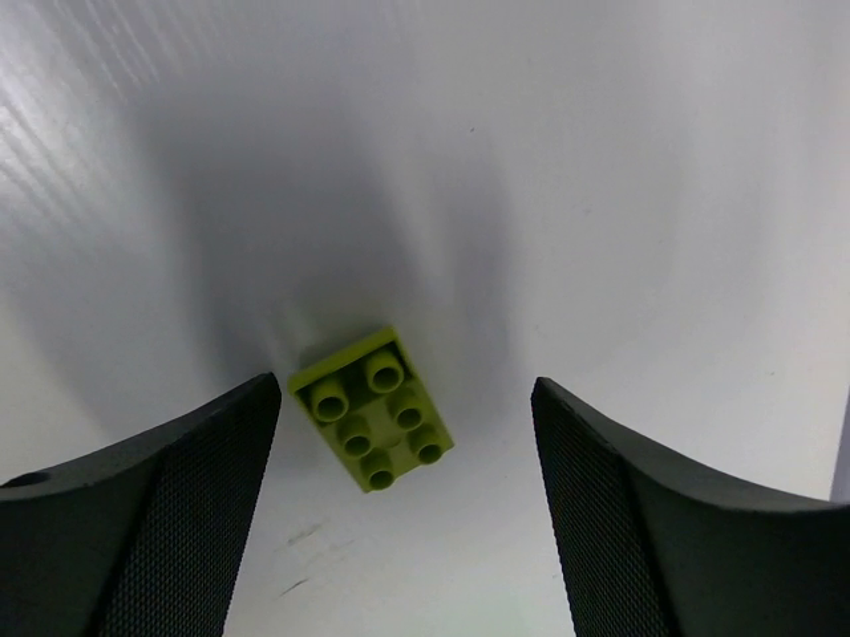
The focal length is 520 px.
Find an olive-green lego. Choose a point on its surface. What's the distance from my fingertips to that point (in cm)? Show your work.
Where the fingertips would meet: at (402, 383), depth ~ 14.9 cm
Olive-green lego: at (364, 397), depth ~ 13.6 cm
Ahead = object depth - fingertip depth = 13.6 - 14.9 = -1.3 cm
Right of the fingertips ~ -0.9 cm
Down from the fingertips ~ 0.2 cm
Total distance = sqrt(ahead**2 + right**2 + down**2) = sqrt((-1.3)**2 + (-0.9)**2 + 0.2**2) = 1.6 cm
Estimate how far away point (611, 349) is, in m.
0.180
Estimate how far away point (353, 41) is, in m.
0.112
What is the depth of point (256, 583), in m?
0.184
